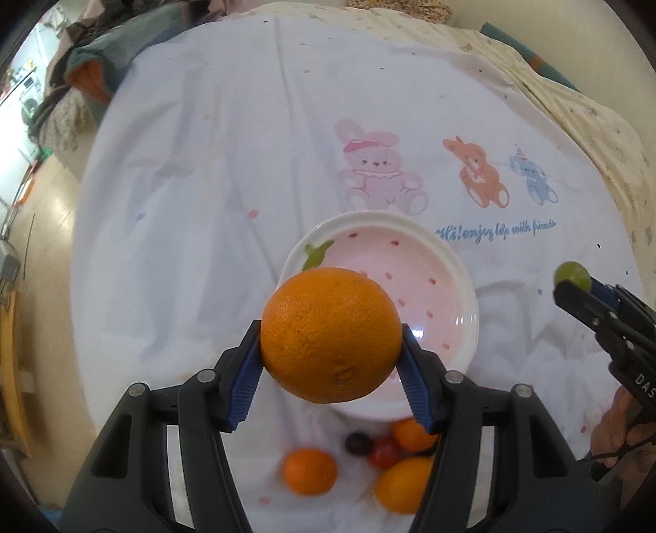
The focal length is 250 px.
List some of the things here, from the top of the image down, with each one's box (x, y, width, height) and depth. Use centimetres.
1. pink strawberry plate: [279, 210, 199, 211], 25.2 cm
2. dark purple grape: [345, 432, 28, 24], 17.0 cm
3. red cherry tomato: [368, 436, 32, 33], 16.5 cm

